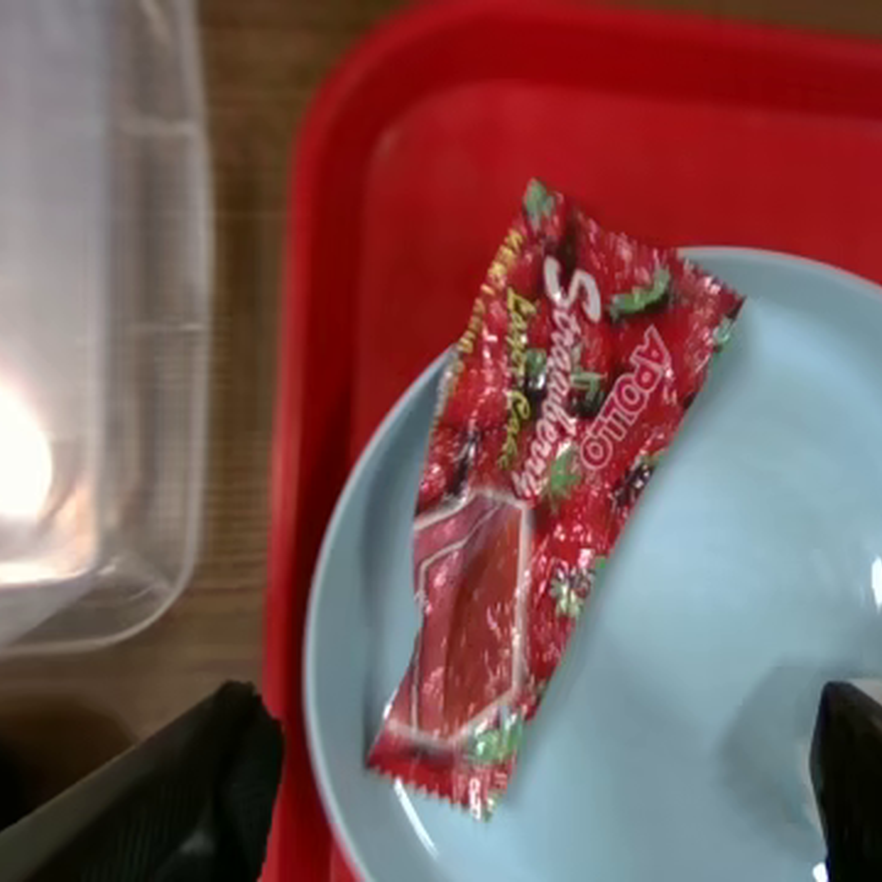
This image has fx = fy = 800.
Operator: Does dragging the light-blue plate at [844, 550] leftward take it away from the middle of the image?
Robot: no
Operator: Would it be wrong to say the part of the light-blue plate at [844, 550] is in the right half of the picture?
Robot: no
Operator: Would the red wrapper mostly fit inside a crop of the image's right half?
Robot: yes
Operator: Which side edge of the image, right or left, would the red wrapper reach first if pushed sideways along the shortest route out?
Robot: right
